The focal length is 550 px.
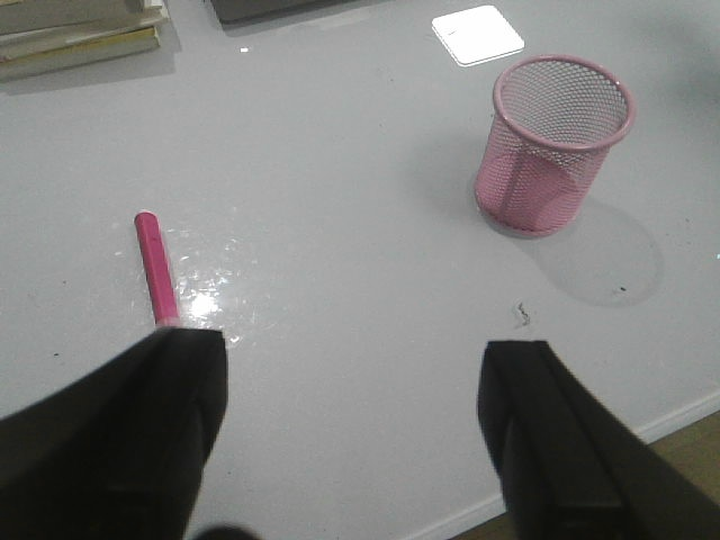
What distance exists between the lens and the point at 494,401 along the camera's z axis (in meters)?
0.10

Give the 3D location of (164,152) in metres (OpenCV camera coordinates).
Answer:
(-0.164, -0.078, 0.464)

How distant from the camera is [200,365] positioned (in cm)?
9.8

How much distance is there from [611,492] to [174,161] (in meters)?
0.44

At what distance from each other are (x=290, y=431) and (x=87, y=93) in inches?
14.25

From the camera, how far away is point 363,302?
38.8 cm

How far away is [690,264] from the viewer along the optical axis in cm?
40.6

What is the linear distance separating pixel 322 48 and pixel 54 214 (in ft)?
0.92

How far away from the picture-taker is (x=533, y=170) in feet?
1.19

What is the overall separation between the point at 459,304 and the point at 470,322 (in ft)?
0.05

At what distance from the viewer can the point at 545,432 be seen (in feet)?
0.27

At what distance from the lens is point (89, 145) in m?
0.47

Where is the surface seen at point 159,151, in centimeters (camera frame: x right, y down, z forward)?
(-16.9, -7.9, 46.5)

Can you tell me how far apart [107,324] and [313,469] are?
17.2 cm

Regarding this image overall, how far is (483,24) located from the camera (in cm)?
55.8

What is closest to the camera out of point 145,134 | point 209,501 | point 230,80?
point 209,501

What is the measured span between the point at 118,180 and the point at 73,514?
0.42m

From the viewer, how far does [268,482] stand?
32.4 cm

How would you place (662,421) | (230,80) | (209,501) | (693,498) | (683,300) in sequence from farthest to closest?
(230,80) → (683,300) → (662,421) → (209,501) → (693,498)

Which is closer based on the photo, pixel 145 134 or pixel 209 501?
pixel 209 501

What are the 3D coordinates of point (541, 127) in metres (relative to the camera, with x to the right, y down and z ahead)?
(0.135, -0.088, 0.413)

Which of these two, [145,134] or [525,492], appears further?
[145,134]

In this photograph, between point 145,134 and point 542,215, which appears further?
point 145,134
